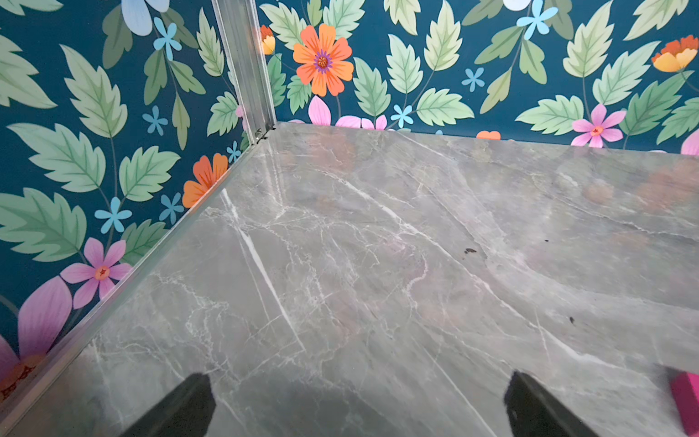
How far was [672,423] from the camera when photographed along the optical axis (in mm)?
159

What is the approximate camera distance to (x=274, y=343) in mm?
208

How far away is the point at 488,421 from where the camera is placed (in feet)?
0.545

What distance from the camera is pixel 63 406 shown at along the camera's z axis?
19.0 cm

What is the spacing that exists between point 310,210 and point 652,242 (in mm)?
310

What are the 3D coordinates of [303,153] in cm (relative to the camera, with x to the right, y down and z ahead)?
(-5.7, -7.8, 39.5)

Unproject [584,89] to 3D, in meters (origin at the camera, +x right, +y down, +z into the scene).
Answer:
(0.279, -0.143, 0.343)

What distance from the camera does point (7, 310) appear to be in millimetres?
234

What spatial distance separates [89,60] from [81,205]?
4.44 inches

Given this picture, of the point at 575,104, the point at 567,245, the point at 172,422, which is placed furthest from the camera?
the point at 575,104

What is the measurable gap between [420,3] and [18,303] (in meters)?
0.452

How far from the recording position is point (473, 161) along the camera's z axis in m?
0.362

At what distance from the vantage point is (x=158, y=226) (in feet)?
1.142

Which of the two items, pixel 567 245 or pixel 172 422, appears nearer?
pixel 172 422

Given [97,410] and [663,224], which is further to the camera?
[663,224]

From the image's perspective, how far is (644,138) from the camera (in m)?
0.351

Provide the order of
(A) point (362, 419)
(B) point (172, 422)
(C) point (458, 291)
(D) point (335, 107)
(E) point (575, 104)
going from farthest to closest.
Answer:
(D) point (335, 107)
(E) point (575, 104)
(C) point (458, 291)
(A) point (362, 419)
(B) point (172, 422)

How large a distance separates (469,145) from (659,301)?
244mm

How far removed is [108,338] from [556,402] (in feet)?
0.860

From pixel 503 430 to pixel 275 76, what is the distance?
0.466m

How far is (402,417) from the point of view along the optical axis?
0.562 feet

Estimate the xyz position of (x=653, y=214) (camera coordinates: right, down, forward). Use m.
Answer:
(0.295, -0.003, 0.279)

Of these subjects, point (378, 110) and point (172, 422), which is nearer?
point (172, 422)
